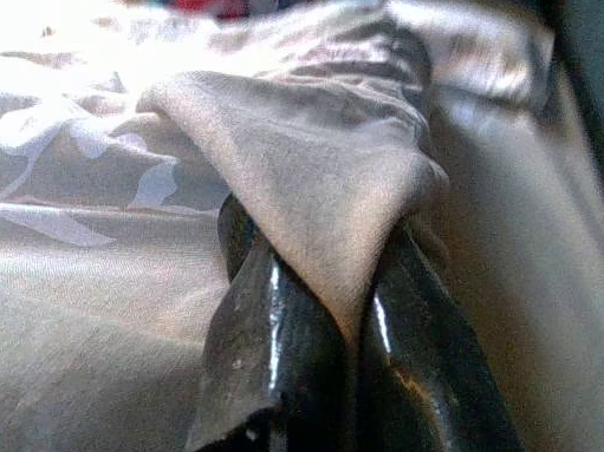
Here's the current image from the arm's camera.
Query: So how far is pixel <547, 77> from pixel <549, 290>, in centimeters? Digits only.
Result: 27
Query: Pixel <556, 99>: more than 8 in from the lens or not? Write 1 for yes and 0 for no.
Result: 1
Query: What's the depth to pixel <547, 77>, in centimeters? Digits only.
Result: 49
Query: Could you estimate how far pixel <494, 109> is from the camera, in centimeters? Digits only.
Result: 45
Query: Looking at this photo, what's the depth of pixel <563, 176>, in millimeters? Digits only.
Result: 395
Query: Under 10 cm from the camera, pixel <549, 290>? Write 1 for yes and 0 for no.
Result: 0
